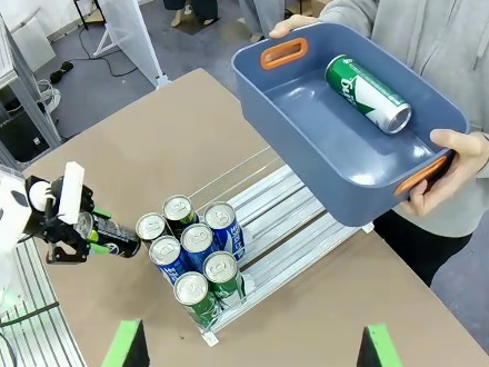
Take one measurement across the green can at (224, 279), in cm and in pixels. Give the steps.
Actual size: about 4.8 cm
Endpoints: (210, 285), (240, 273)
Size in the image = sqrt((240 - 210)^2 + (285 - 273)^2) = 32 px
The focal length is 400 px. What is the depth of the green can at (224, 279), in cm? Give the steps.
Distance from the camera = focal length * actual size / size in the image = 400 * 4.8 / 32 = 60.0 cm
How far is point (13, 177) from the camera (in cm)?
46.0
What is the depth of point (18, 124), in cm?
202.7
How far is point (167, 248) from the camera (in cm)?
61.9
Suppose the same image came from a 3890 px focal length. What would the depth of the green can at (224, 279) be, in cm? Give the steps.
Distance from the camera = focal length * actual size / size in the image = 3890 * 4.8 / 32 = 583.5 cm
